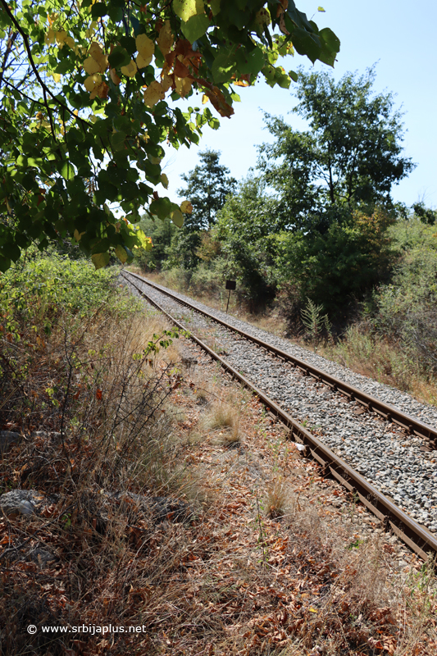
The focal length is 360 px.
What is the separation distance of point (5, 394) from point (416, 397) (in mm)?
7896

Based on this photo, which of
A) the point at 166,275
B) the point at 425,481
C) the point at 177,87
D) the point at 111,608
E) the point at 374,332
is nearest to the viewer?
the point at 177,87

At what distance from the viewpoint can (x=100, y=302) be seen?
26.0 feet

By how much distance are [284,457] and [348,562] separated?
1.95 m

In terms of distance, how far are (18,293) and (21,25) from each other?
8.34 ft

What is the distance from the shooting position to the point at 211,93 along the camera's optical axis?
1.71 meters

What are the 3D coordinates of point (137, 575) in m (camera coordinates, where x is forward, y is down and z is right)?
(2.34, 1.61, -0.53)

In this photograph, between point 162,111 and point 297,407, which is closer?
point 162,111

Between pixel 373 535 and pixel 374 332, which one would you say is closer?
pixel 373 535

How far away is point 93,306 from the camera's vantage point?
7.45 m

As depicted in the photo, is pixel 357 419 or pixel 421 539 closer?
pixel 421 539

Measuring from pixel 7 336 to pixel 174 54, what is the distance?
323 cm

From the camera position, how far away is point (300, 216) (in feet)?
58.6

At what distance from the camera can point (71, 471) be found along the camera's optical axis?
2.84 metres

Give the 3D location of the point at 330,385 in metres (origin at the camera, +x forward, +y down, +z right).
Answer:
(7.91, 1.27, 2.46)

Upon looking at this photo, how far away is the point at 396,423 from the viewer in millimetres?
6156

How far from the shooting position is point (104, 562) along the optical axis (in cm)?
241

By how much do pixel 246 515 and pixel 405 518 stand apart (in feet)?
5.55

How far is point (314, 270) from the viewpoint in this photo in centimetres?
1494

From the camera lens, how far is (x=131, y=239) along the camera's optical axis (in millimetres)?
2004

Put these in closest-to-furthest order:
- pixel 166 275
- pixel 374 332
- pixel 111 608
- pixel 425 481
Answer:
pixel 111 608, pixel 425 481, pixel 374 332, pixel 166 275

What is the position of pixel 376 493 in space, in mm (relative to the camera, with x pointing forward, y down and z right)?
(4094, 1874, 1795)

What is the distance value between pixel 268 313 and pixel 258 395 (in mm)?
12151
